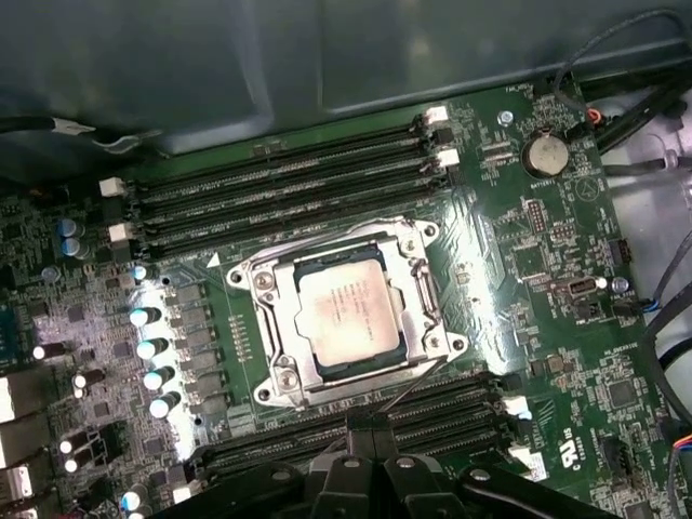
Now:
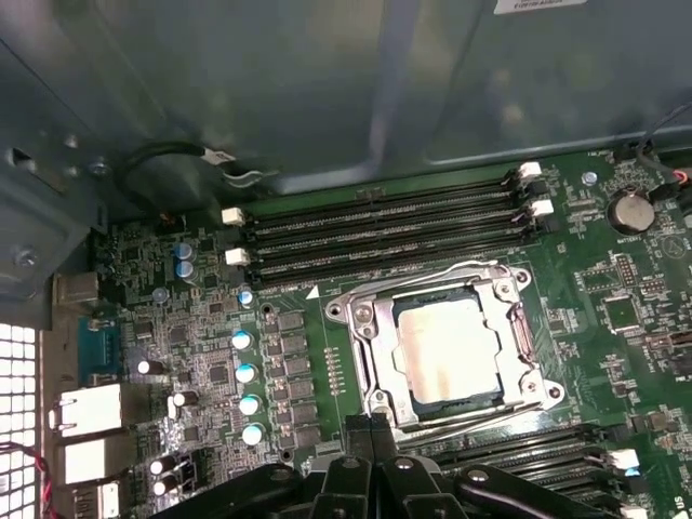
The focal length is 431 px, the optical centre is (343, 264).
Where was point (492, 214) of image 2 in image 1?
[400, 165]
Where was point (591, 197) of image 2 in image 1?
[507, 139]
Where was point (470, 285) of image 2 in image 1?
[374, 244]
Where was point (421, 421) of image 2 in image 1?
[326, 381]
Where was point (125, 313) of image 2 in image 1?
[16, 295]
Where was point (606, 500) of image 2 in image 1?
[499, 439]
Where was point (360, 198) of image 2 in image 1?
[257, 155]
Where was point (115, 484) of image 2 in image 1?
[24, 467]
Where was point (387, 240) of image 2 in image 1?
[287, 200]
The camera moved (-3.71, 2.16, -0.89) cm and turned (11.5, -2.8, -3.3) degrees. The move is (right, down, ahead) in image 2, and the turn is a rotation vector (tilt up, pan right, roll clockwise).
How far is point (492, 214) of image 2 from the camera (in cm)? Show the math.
Same point in image 1: (400, 165)
Lens distortion: small
With the camera's turn undone = (400, 165) rotated by (-11.5, 2.8, 3.3) degrees = (423, 257)
Disparity in x = 423 - 492 = -69 px
Pixels from centre = 423 - 343 = 80 px
Depth = (focal length × move right - pixels from centre × move ahead) / disparity = (431 × (-3.71) - 80 × (-0.89)) / (-69) = (-1599.01 - (-71.2)) / (-69) = -1527.81 / (-69) = 22.1 cm
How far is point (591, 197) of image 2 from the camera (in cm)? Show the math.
Same point in image 1: (507, 139)
Lens distortion: small
With the camera's turn undone = (507, 139) rotated by (-11.5, 2.8, 3.3) degrees = (530, 237)
Disparity in x = 530 - 591 = -61 px
Pixels from centre = 530 - 343 = 187 px
Depth = (focal length × move right - pixels from centre × move ahead) / disparity = (431 × (-3.71) - 187 × (-0.89)) / (-61) = (-1599.01 - (-166.43)) / (-61) = -1432.58 / (-61) = 23.5 cm
